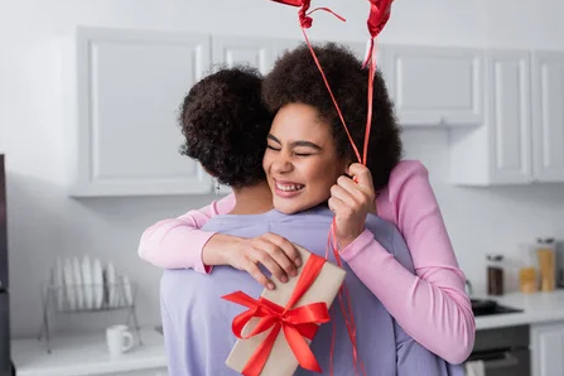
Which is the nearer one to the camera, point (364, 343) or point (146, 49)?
point (364, 343)

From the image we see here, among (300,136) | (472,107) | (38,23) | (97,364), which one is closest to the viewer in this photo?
(300,136)

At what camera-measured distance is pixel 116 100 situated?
2.91 metres

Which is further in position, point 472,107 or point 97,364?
point 472,107

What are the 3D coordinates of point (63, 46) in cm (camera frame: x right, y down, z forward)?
(-89, -58, 305)

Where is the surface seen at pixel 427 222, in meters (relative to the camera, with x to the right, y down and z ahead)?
(0.21, 0.05, 1.12)

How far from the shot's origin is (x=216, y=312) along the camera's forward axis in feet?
3.46

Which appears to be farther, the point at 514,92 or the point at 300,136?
the point at 514,92

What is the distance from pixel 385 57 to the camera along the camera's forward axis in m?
3.45

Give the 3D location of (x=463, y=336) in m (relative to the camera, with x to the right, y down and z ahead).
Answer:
(0.24, 0.20, 1.02)

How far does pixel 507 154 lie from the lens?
3.77 m

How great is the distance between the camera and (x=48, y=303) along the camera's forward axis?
3153 millimetres

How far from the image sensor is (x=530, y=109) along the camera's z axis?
3.80m

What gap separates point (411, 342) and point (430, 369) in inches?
1.7

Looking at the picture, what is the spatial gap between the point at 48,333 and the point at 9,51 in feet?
3.83

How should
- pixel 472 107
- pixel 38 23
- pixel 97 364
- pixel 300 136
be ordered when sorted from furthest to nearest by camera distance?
pixel 472 107 → pixel 38 23 → pixel 97 364 → pixel 300 136

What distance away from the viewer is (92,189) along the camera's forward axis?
2.91 metres

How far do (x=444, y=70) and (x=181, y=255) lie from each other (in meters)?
2.72

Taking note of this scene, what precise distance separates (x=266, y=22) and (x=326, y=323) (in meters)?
2.70

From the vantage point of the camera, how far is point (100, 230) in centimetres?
325

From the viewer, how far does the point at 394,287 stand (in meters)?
1.01

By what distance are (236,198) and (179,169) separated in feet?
6.10

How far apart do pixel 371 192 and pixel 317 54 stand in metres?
0.24
